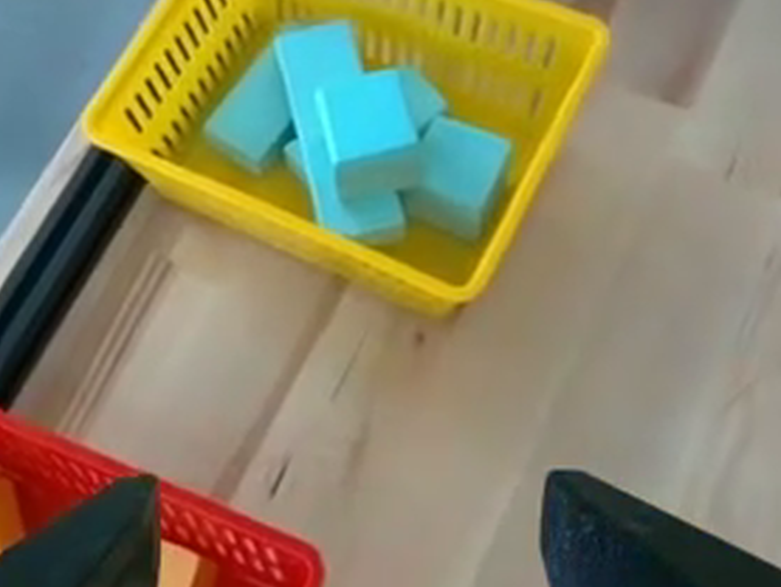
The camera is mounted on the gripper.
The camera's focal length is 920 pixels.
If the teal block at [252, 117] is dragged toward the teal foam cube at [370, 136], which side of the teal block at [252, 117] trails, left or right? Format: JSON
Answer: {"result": "left"}
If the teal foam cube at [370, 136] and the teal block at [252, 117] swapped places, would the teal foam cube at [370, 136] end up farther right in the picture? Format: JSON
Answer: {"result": "no"}
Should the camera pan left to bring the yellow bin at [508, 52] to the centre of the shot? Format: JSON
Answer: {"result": "no"}
